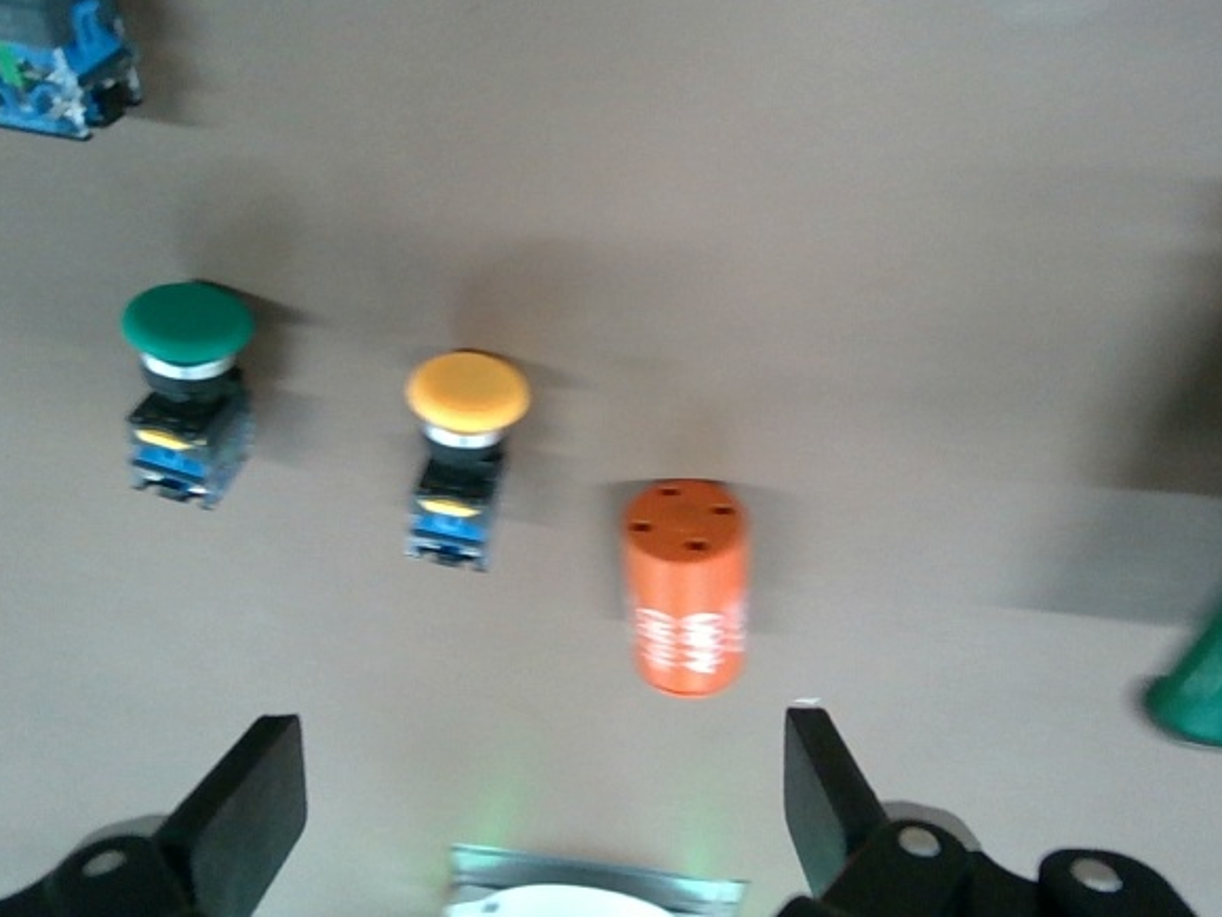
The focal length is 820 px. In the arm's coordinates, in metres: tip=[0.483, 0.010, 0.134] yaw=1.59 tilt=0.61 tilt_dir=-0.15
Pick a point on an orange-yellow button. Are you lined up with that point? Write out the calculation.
Orange-yellow button: pixel (464, 397)
Going straight down, the gripper lands at: (617, 330)
Error right in the picture ≈ -0.048 m
Error up in the picture ≈ -0.013 m
Picture right, in the arm's axes = (cos(yaw), sin(yaw)) = (cos(1.59), sin(1.59)) = (-0.019, 1.000)
Picture up, in the arm's axes = (-sin(yaw), cos(yaw)) = (-1.000, -0.019)
Move = error right × picture right + error up × picture up = -0.048 × (-0.019, 1.000) + (-0.013) × (-1.000, -0.019) = (0.014, -0.048) m
Target = tip + move = (0.483, 0.010) + (0.014, -0.048) = (0.497, -0.038) m
Distance to move = √(0.014² + (-0.048)²) = 0.050 m
Lined up (within 0.02 m)? 0.050 ≥ 0.02, so no
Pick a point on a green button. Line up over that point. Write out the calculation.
Green button: pixel (186, 327)
Going straight down, the gripper lands at: (617, 330)
Error right in the picture ≈ -0.139 m
Error up in the picture ≈ 0.010 m
Picture right, in the arm's axes = (cos(yaw), sin(yaw)) = (cos(1.59), sin(1.59)) = (-0.019, 1.000)
Picture up, in the arm's axes = (-sin(yaw), cos(yaw)) = (-1.000, -0.019)
Move = error right × picture right + error up × picture up = -0.139 × (-0.019, 1.000) + 0.010 × (-1.000, -0.019) = (-0.007, -0.139) m
Target = tip + move = (0.483, 0.010) + (-0.007, -0.139) = (0.476, -0.129) m
Distance to move = √((-0.007)² + (-0.139)²) = 0.139 m
Lined up to begin with (within 0.02 m)? 0.139 ≥ 0.02, so no
